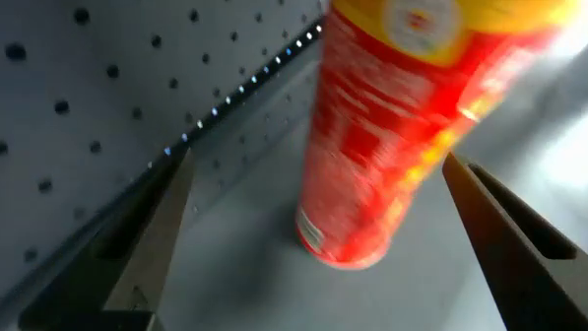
<question>Tell me the distance between the camera and the spot at pixel (531, 167). Reply in plain English.</question>
<answer>Seen from the camera, the spot at pixel (531, 167) lies at a depth of 0.266 m.</answer>
<question>Need the closer of the spot at pixel (168, 310) and the spot at pixel (570, 88) to the camera. Reply in plain English.</question>
<answer>Of the spot at pixel (570, 88) and the spot at pixel (168, 310), the one nearer the lens is the spot at pixel (168, 310).</answer>
<question>depth of the spot at pixel (173, 326)
Reply in plain English.</question>
<answer>In camera coordinates, the spot at pixel (173, 326) has a depth of 0.187 m.</answer>
<question>the spot at pixel (567, 191) vs the spot at pixel (229, 304), which is further away
Reply in plain English.</question>
<answer>Out of the spot at pixel (567, 191) and the spot at pixel (229, 304), the one further from the camera is the spot at pixel (567, 191).</answer>
